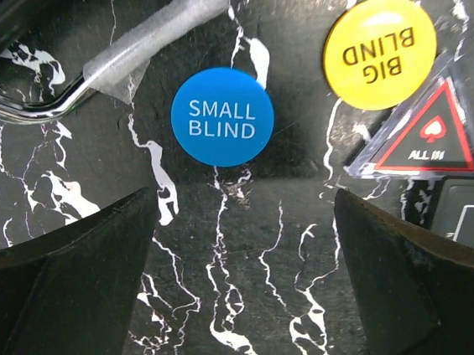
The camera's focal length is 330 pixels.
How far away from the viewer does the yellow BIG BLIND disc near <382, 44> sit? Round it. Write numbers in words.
Fifteen centimetres.
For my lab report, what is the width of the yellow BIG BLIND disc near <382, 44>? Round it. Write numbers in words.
Five centimetres.
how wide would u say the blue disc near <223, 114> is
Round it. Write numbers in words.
Five centimetres.
